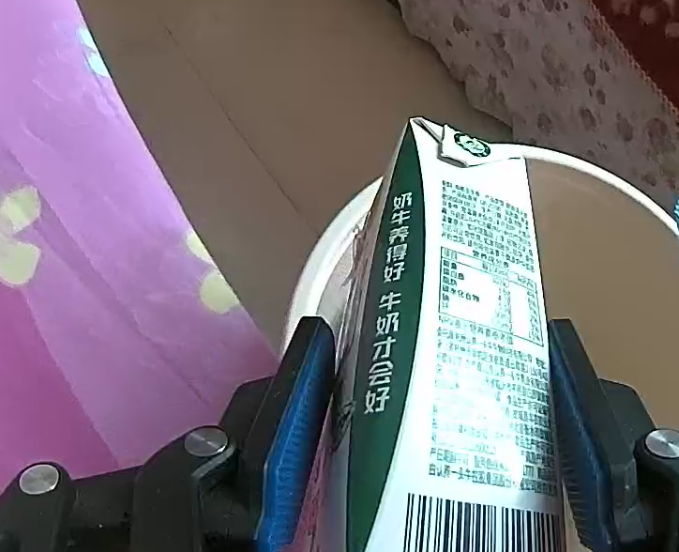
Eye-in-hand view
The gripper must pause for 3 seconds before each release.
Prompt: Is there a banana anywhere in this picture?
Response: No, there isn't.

Prompt: What's the difference between how far the point at (221,209) is and how far the white round bin seen at (622,195) is from the camera (cm)?
Response: ~37.9 cm

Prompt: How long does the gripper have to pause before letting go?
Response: 3 seconds

Prompt: What's the distance between the white round bin seen at (622,195) and the point at (17,223) (cm)?
Response: ~31.5 cm

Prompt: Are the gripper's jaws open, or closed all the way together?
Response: Open, around the carton.

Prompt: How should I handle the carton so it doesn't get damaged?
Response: Hold it gently by its sides so it doesn't get crushed.

